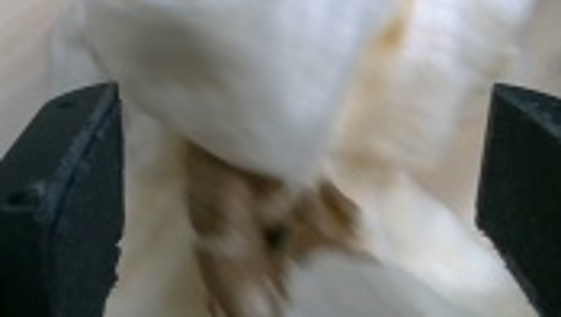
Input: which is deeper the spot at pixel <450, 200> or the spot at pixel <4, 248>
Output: the spot at pixel <450, 200>
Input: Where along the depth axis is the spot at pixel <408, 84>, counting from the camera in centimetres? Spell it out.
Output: fourteen centimetres
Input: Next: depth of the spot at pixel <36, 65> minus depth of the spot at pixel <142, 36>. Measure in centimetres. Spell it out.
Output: eight centimetres
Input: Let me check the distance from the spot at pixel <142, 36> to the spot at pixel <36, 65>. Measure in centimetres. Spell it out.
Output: nine centimetres
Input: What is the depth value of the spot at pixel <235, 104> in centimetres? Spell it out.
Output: twelve centimetres
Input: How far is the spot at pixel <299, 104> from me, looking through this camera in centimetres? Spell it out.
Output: twelve centimetres
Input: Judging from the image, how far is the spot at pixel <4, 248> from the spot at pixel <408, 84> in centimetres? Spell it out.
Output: nine centimetres
